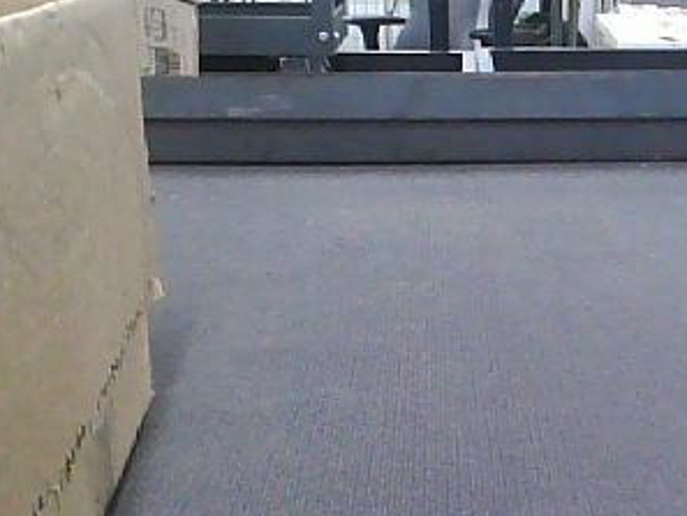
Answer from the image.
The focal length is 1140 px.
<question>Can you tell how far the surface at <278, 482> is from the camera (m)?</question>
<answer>Approx. 0.480 m.</answer>
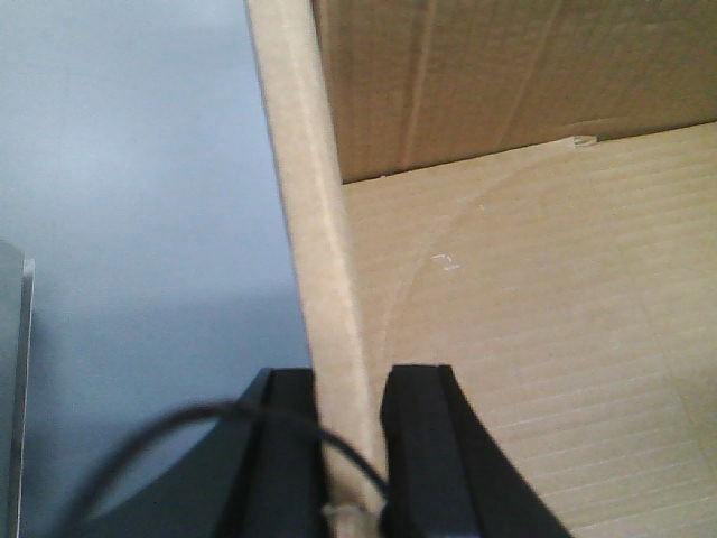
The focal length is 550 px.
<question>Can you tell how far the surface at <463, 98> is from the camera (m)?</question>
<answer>Approx. 0.279 m.</answer>
